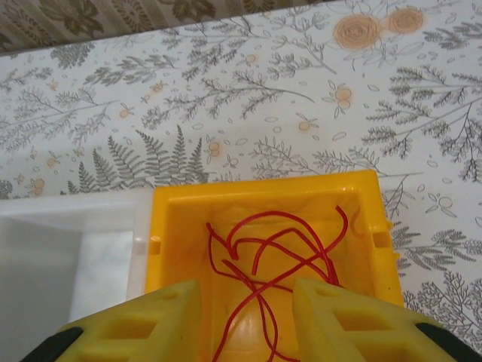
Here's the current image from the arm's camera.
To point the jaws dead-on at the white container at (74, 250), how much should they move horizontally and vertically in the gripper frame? 146 mm left, 89 mm down
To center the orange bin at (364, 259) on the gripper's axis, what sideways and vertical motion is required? 60 mm right, 26 mm down
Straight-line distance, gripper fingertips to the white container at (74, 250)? Around 218 mm
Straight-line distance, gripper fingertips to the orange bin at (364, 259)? Around 80 mm
